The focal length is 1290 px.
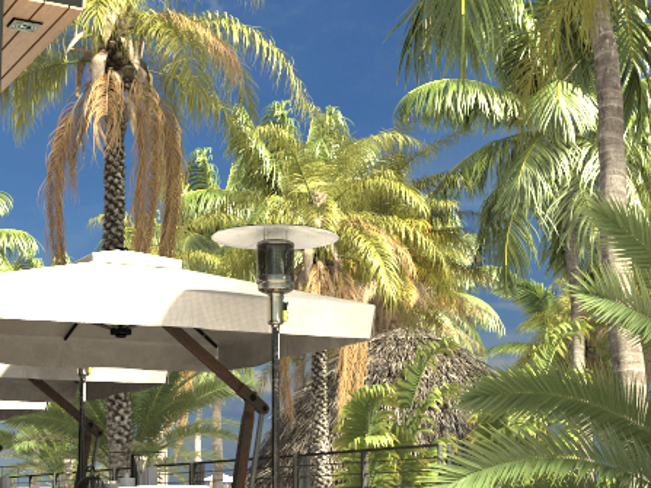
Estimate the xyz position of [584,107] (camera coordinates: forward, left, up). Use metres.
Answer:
(29.96, -6.06, 3.20)

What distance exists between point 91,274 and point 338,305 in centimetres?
146

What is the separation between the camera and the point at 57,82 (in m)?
23.7

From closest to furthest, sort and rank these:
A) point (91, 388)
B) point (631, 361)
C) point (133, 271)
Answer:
1. point (133, 271)
2. point (91, 388)
3. point (631, 361)

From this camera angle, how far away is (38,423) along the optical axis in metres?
24.0

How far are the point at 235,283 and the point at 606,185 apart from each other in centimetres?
825

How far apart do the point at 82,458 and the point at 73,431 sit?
47.2 ft

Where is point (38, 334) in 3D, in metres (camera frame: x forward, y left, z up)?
(9.33, 2.03, -0.64)

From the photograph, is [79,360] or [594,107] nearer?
[79,360]

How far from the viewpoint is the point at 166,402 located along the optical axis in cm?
2261

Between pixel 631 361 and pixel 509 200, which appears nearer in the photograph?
pixel 631 361

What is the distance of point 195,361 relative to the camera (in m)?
9.89

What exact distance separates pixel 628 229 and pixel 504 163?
89.0 ft

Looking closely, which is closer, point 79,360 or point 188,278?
point 188,278

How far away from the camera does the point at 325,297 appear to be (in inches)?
313

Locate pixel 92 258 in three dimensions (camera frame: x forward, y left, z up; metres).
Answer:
(8.51, 1.50, -0.10)

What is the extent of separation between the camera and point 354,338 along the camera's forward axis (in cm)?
813

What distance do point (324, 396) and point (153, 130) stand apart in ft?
20.6

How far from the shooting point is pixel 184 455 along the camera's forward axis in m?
25.3

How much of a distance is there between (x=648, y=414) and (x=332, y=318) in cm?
212

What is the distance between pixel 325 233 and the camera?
7.16m

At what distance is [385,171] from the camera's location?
31.8m

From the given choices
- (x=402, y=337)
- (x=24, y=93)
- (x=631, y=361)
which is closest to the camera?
(x=631, y=361)
